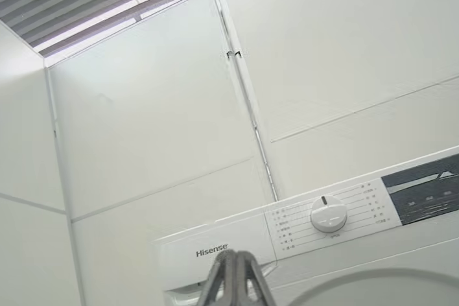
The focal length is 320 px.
Since the washing machine @ (418, 266) won't move, the white knob must go to the right in the image to meet it.
the on-screen vertical direction for getting the washing machine @ (418, 266) to the white knob is up
